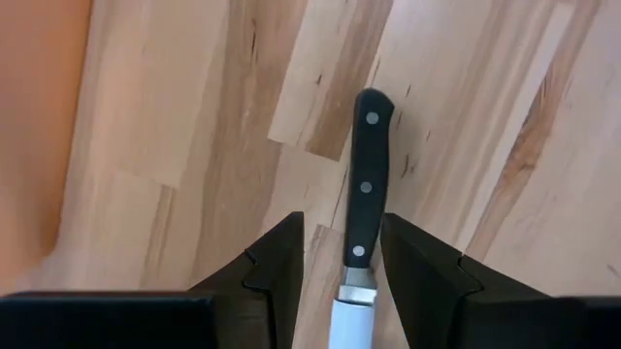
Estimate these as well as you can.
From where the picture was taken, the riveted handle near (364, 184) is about 17.1 centimetres away.
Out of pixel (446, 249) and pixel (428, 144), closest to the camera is pixel (446, 249).
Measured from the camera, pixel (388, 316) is 20.0 centimetres away.
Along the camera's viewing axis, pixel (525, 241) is 18.5 centimetres out.
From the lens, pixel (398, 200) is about 18.7 centimetres away.
